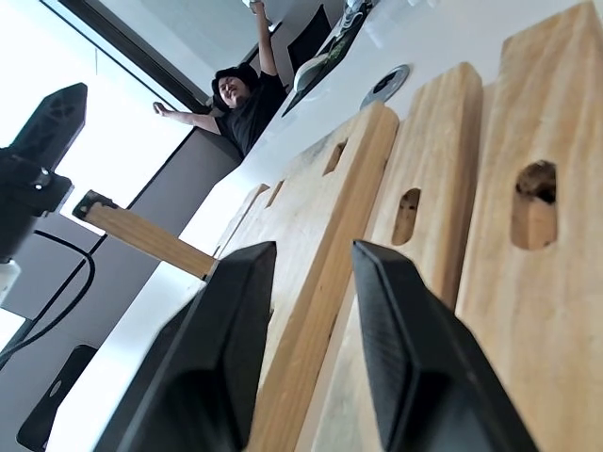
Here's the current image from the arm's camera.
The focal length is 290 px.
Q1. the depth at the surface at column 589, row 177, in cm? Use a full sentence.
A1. From the lens, the surface at column 589, row 177 is about 7.5 cm away.

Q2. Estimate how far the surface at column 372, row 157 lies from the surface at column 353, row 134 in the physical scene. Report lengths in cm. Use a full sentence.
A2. Taking depth into account, the surface at column 353, row 134 and the surface at column 372, row 157 are 2.7 cm apart.

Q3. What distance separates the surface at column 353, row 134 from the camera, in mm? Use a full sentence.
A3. The surface at column 353, row 134 is at a depth of 204 mm.

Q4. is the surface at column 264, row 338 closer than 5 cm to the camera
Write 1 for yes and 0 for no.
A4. 0

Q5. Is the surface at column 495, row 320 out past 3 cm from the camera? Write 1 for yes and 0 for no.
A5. 1

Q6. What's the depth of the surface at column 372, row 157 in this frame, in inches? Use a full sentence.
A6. Measured from the camera, the surface at column 372, row 157 is 7.5 in away.

